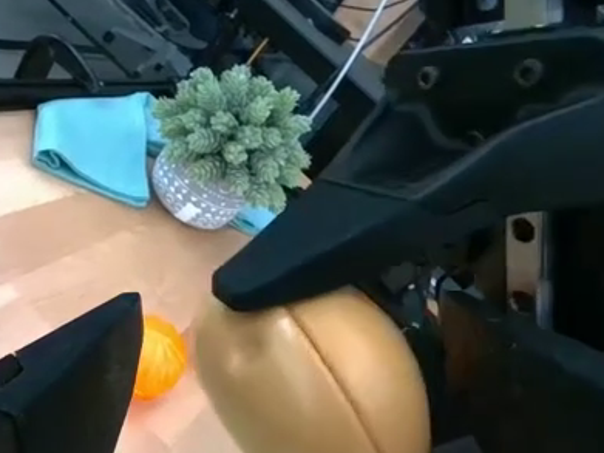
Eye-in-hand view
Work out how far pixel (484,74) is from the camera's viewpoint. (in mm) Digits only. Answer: 117
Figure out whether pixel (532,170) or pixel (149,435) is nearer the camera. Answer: pixel (532,170)
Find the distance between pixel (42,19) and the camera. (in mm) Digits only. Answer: 2431
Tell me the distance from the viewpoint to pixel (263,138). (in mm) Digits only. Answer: 415
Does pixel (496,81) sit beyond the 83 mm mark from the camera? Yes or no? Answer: Yes.
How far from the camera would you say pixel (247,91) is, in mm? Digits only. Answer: 427
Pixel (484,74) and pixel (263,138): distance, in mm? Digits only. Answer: 309
